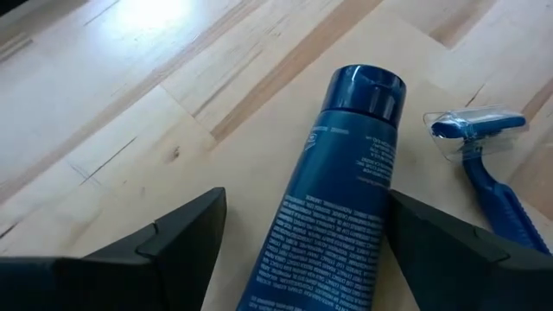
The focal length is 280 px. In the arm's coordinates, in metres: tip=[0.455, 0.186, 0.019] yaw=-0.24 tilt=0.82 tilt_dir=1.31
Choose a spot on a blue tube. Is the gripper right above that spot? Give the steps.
Blue tube: at (333, 207)
Where the gripper would land: (304, 206)
Offset right in the image ≈ 0.007 m
Offset up in the image ≈ -0.007 m
Image right, in the arm's axes = (cos(yaw), sin(yaw)) = (cos(-0.24), sin(-0.24)) = (0.971, -0.238)
Image up, in the arm's axes = (-sin(yaw), cos(yaw)) = (0.238, 0.971)
Move = offset right × image right + offset up × image up = 0.007 × (0.971, -0.238) + (-0.007) × (0.238, 0.971) = (0.005, -0.008) m
Goal = tip + move = (0.455, 0.186) + (0.005, -0.008) = (0.460, 0.178) m
Distance to move = √(0.005² + (-0.008)²) = 0.009 m
Lined up (within 0.02 m)? 0.009 < 0.02, so yes
